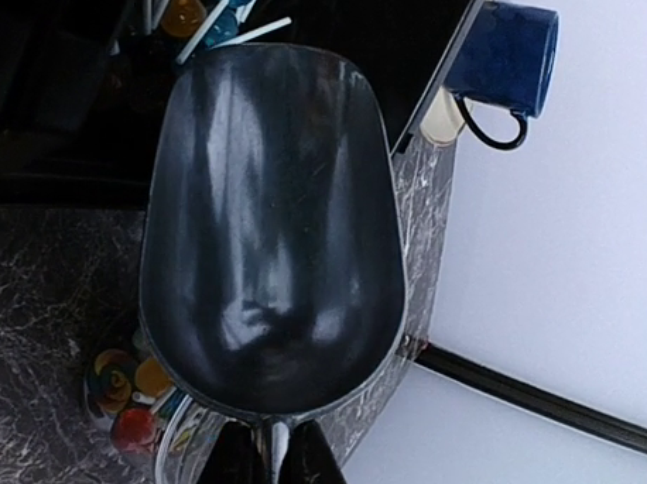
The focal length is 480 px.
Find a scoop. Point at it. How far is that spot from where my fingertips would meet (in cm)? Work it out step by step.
Where the fingertips would meet: pixel (269, 440), depth ≈ 9.4 cm
Scoop: pixel (273, 294), depth ≈ 11.1 cm
Forward = object depth - fingertip depth = 11.1 - 9.4 = 1.7 cm
Right of the fingertips ≈ 0.1 cm
Down from the fingertips ≈ -2.9 cm
Straight-line distance = √(forward² + right² + down²) = √(1.7² + 0.1² + (-2.9)²) = 3.4 cm
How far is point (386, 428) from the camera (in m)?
0.685
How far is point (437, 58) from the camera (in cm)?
13.6
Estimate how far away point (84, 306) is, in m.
0.167
